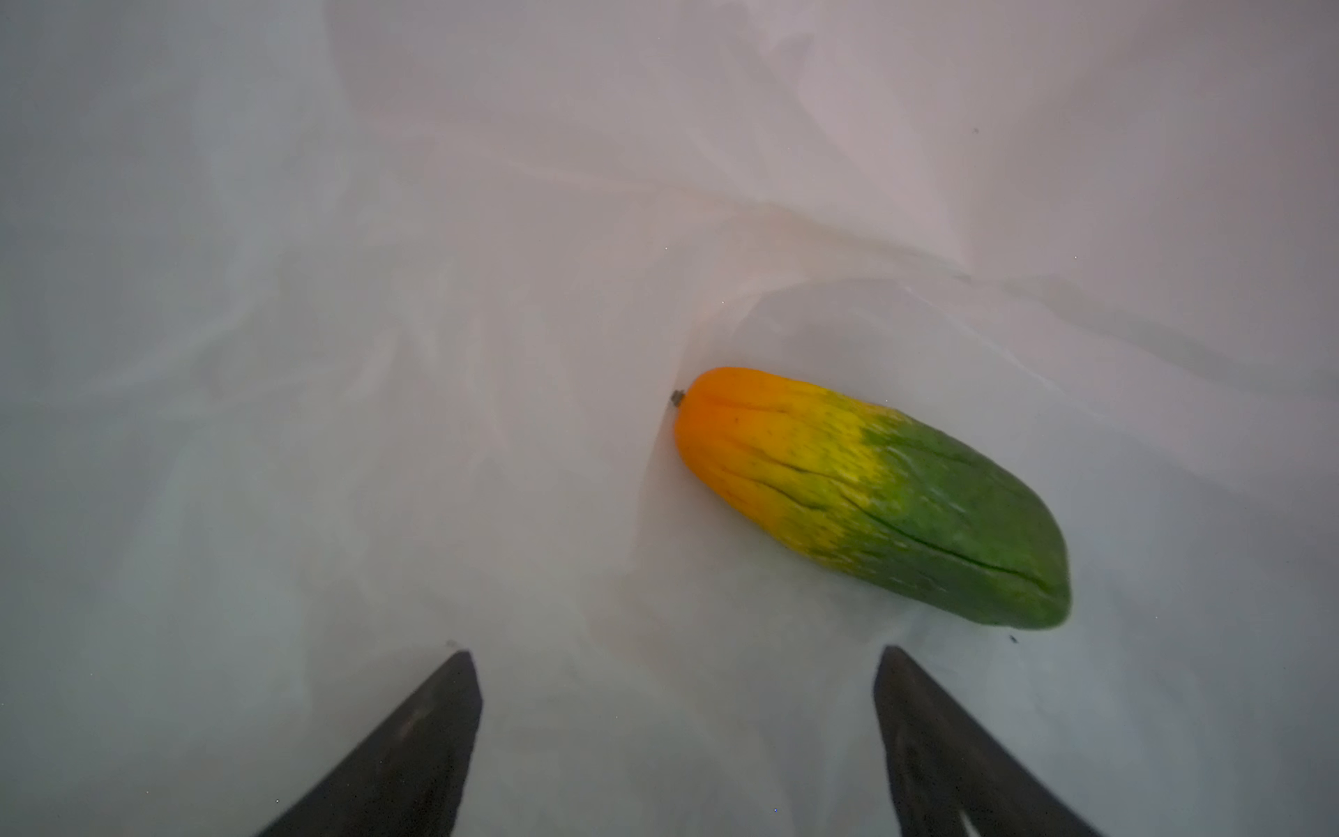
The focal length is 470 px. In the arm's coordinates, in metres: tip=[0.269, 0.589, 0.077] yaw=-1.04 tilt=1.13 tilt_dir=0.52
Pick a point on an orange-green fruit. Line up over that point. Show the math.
Orange-green fruit: at (867, 489)
Spot straight below the gripper: (666, 716)
Offset right in the picture ~ 0.055 m
Offset up in the picture ~ 0.048 m
Picture right, in the arm's axes = (cos(yaw), sin(yaw)) = (cos(-1.04), sin(-1.04)) = (0.506, -0.862)
Picture up, in the arm's axes = (-sin(yaw), cos(yaw)) = (0.862, 0.506)
Move = offset right * picture right + offset up * picture up = 0.055 * (0.506, -0.862) + 0.048 * (0.862, 0.506) = (0.069, -0.023) m
New position = tip + move = (0.269, 0.589) + (0.069, -0.023) = (0.338, 0.566) m
Length of the move = sqrt(0.069**2 + (-0.023)**2) = 0.073 m
Lined up before moving (within 0.02 m)? 0.073 >= 0.02, so no
